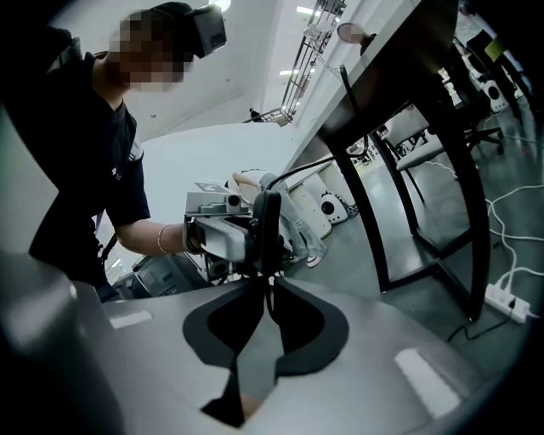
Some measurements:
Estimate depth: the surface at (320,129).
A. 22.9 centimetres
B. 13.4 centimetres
A.
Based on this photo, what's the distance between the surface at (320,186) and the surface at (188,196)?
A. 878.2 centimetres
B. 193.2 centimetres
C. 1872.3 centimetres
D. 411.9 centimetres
B.
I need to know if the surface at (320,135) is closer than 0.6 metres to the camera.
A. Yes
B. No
A.
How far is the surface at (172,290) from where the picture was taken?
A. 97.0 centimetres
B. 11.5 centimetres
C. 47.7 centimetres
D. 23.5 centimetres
A.
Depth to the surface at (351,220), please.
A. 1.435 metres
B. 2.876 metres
A.
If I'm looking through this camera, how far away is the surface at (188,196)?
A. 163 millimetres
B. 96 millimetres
A.
